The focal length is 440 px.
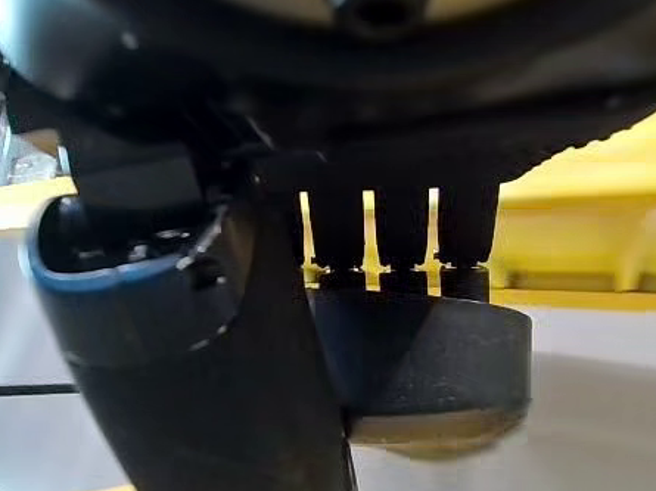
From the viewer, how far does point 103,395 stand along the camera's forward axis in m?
0.063

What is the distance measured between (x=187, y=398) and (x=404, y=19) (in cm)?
5.6

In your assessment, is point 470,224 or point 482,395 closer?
point 482,395

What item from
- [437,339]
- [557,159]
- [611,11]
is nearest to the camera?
[611,11]

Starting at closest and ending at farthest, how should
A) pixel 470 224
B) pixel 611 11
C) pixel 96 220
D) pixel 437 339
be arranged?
pixel 611 11 → pixel 96 220 → pixel 437 339 → pixel 470 224

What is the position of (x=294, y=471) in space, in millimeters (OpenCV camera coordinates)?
(-6, 38, 72)

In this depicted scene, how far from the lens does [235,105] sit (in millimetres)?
57

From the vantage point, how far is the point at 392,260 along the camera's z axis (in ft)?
0.411

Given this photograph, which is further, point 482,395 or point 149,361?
point 482,395

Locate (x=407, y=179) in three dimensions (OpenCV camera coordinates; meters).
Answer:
(0.014, -0.011, 0.077)

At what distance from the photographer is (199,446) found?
2.64 inches

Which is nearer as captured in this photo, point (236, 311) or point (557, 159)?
point (236, 311)

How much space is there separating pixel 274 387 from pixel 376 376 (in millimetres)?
26

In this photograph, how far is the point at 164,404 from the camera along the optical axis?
0.063 m

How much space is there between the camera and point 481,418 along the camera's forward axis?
8.5 cm

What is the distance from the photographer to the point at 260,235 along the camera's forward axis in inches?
2.58

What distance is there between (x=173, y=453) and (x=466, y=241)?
0.097 metres

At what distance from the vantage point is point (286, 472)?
0.072 m

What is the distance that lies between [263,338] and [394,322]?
0.036 m

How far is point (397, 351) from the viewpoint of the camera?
89 mm

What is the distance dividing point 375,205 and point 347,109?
0.206 ft

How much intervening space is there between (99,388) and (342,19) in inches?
2.23

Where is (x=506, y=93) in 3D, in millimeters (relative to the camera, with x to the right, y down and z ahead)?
(21, -18, 52)
